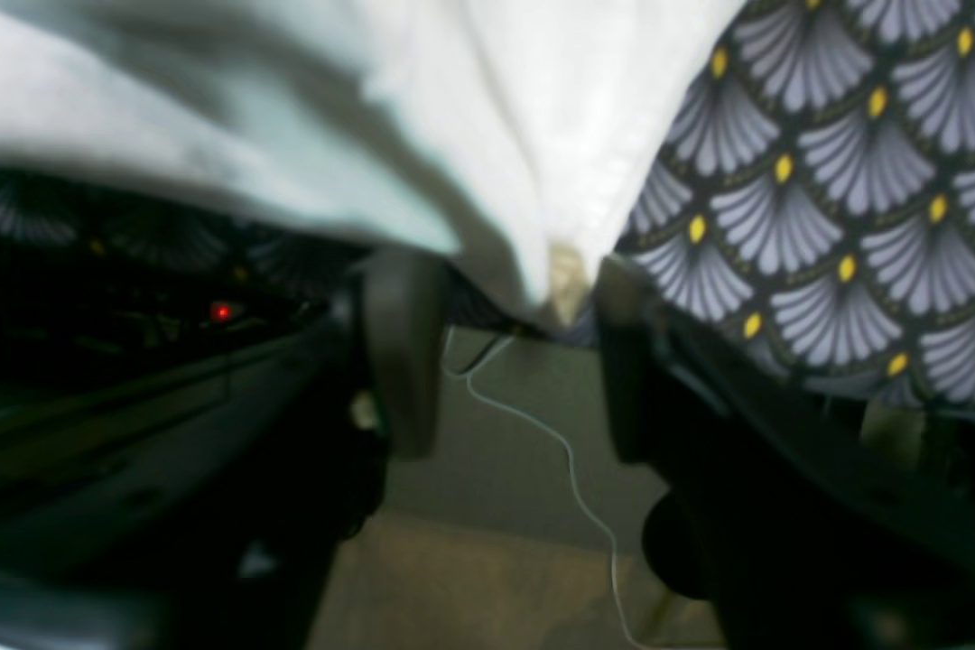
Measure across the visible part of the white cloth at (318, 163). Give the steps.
True size ≈ 16.8 cm
Edges: (1, 163), (649, 163)
Size in pixels = 649 - 1 = 648 px
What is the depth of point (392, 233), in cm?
11.4
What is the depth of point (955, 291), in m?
0.127
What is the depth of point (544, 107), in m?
0.114
